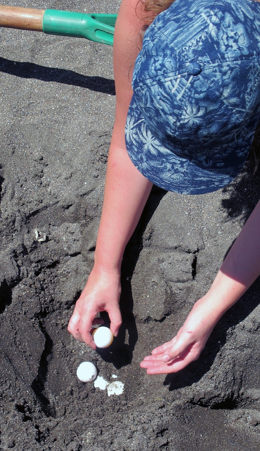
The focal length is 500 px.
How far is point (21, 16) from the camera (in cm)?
96.3
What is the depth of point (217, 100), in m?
0.564
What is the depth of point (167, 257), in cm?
87.0
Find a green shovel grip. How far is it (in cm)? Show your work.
Pixel: (80, 24)
Edge pixels: (42, 20), (114, 29)
Size in the image = sqrt((114 - 42)^2 + (29 - 20)^2) = 73 px
Physical size ≈ 14.0 cm
Depth = focal length * physical size / size in the image = 500 * 14.0 / 73 = 95.9 cm
